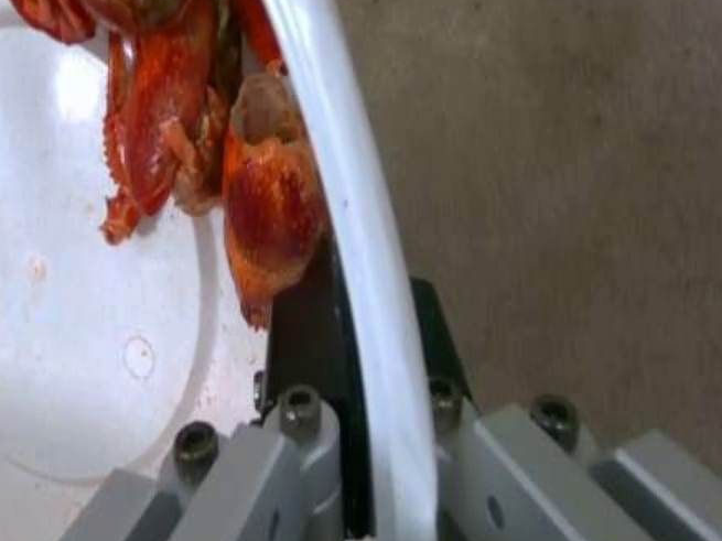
The spot at (526, 318) is farther from the camera than the spot at (559, 74) by 11.5 centimetres.
In this image, the depth of the spot at (667, 356) is roughly 74.5 centimetres.
Comparing the spot at (698, 196) with the spot at (406, 153), the nearer to the camera is the spot at (698, 196).
